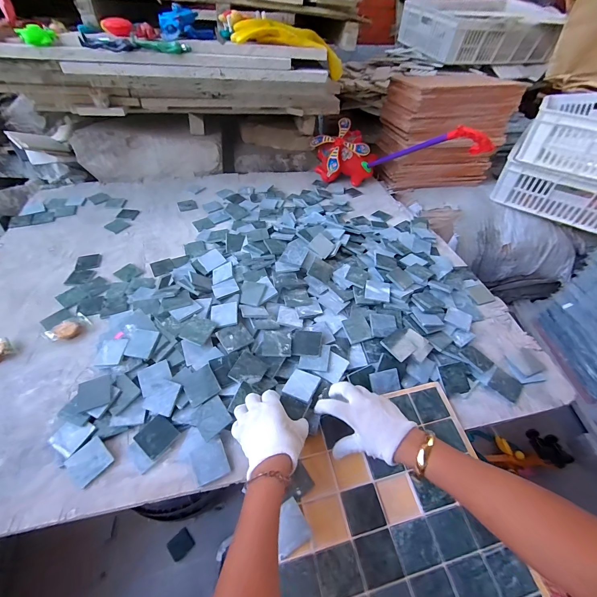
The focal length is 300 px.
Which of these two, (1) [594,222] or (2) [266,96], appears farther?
(1) [594,222]

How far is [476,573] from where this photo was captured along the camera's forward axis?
14.64 inches

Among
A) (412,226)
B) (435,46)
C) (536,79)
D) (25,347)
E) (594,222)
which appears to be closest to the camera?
(25,347)

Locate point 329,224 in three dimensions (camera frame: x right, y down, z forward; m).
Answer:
(0.076, -0.183, 0.745)

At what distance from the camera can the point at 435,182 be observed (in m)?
1.130

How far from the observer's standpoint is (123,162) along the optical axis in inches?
40.29

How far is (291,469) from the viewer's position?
0.353 metres

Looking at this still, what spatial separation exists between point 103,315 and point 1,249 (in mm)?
407

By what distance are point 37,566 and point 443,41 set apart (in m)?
2.150

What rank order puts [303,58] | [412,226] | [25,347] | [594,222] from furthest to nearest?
[594,222]
[412,226]
[303,58]
[25,347]

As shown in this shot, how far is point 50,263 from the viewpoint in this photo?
2.424 feet

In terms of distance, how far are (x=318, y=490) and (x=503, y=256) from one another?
1029mm

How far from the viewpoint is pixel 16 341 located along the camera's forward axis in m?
0.583

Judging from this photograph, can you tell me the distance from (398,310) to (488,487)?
0.322 meters

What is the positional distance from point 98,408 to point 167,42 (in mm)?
775

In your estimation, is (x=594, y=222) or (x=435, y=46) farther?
(x=435, y=46)

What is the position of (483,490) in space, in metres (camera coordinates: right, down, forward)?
(0.207, 0.216, 0.336)

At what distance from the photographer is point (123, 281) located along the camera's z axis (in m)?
0.707

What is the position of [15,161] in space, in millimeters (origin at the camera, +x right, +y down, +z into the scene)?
(-1029, -497, 1092)

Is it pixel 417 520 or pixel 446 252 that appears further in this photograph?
pixel 446 252

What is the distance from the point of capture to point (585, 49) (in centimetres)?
120.6

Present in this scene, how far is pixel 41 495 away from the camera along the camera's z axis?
16.76 inches

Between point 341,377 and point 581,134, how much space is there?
41.59 inches
